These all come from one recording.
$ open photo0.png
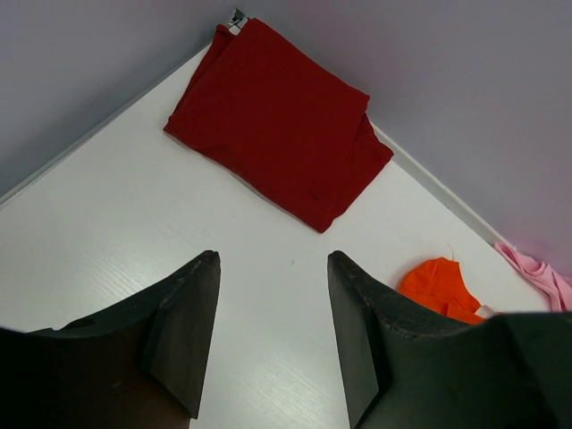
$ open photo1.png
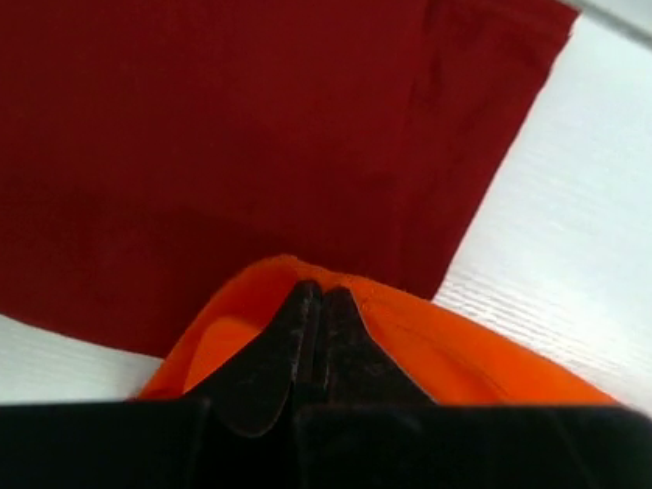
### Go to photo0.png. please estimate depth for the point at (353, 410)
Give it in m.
The distance from the camera to the point at (353, 410) is 0.102 metres.

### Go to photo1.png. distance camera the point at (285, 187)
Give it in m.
The point at (285, 187) appears at a camera distance of 0.228 metres.

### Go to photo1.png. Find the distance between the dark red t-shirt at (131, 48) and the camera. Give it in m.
The distance between the lens and the dark red t-shirt at (131, 48) is 0.210 metres.

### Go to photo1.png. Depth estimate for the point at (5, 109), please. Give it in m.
The camera's distance to the point at (5, 109) comes out to 0.206 metres.

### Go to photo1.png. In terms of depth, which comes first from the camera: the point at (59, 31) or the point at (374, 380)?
Of the point at (59, 31) and the point at (374, 380), the lower depth value goes to the point at (374, 380).

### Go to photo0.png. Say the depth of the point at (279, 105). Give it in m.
The point at (279, 105) is at a depth of 0.480 metres.

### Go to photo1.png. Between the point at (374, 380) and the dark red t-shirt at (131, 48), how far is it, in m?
The point at (374, 380) lies at a distance from the dark red t-shirt at (131, 48) of about 0.167 metres.

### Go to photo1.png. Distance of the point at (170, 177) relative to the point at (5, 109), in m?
The distance of the point at (5, 109) from the point at (170, 177) is about 0.058 metres.

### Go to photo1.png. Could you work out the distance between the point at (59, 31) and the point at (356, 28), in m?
The distance from the point at (59, 31) to the point at (356, 28) is 0.103 metres.

